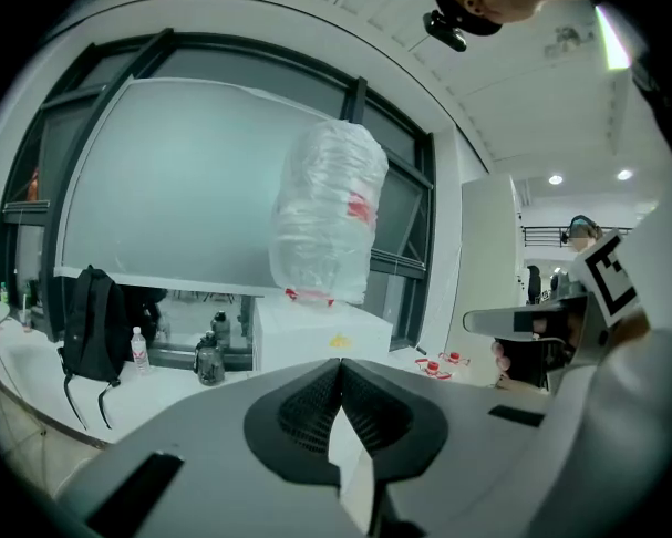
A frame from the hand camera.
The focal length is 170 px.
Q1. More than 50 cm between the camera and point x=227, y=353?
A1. Yes.

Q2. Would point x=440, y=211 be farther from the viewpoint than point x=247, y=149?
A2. Yes.

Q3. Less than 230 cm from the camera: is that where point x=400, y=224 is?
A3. Yes.

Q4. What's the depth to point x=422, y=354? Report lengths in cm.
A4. 118.8 cm.

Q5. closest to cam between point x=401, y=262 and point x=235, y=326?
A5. Point x=235, y=326.

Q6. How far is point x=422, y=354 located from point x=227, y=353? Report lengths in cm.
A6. 139.3 cm.

